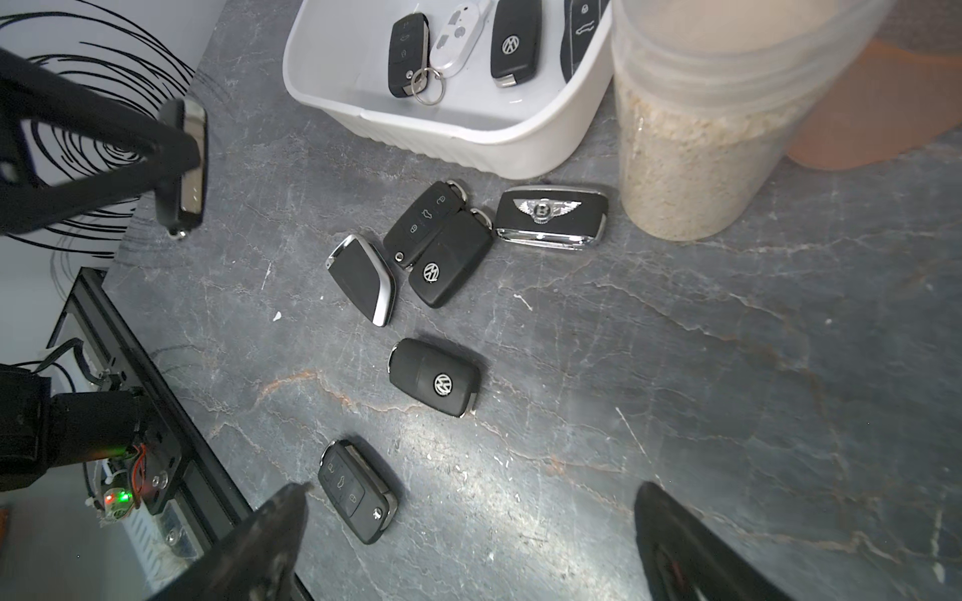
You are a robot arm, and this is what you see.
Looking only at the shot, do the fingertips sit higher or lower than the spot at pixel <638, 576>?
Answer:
The fingertips are higher in the shot.
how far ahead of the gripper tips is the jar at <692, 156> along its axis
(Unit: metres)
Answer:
0.058 m in the pointing direction.
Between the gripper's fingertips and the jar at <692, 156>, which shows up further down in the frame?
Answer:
The gripper's fingertips are further down in the frame.
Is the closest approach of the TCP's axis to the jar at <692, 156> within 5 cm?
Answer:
No.
